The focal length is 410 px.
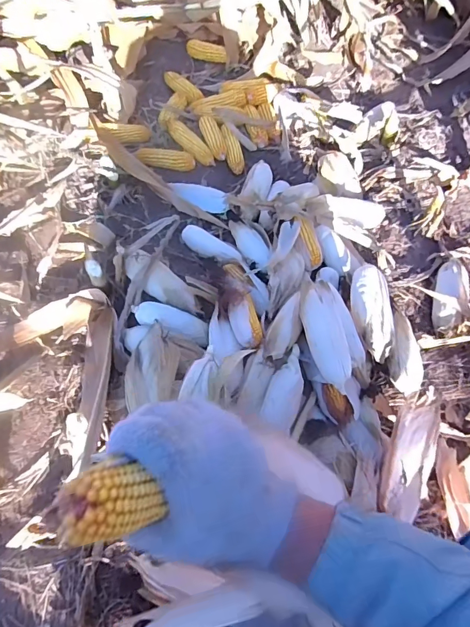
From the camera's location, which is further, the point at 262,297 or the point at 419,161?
the point at 419,161

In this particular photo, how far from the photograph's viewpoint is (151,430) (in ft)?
0.883

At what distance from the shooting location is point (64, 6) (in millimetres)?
1061

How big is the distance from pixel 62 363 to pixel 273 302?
0.467 m

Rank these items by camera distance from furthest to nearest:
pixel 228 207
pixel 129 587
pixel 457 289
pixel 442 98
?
1. pixel 442 98
2. pixel 228 207
3. pixel 457 289
4. pixel 129 587

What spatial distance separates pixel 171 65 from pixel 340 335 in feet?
3.890

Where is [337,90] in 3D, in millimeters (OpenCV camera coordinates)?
(351, -769, 1405)

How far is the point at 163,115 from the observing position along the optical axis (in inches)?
47.53

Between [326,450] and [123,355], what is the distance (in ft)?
1.426

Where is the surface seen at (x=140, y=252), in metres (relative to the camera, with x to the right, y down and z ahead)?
(-0.205, -0.131, 0.884)

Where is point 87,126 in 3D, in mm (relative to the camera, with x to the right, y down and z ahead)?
(-418, -531, 1158)

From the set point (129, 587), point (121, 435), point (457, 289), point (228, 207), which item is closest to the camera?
point (121, 435)

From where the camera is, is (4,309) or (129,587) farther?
(4,309)

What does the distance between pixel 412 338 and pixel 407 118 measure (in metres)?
0.827

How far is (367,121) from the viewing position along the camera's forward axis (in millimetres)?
1207

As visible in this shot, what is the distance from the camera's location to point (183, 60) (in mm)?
1426

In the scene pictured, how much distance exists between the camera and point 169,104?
4.069ft

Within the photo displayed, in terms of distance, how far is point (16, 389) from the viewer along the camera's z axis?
847mm

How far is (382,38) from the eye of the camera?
146.9 centimetres

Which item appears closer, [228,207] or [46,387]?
[46,387]

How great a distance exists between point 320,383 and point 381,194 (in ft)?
2.055

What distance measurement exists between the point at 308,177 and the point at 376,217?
245 mm

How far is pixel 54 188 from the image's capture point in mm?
1024
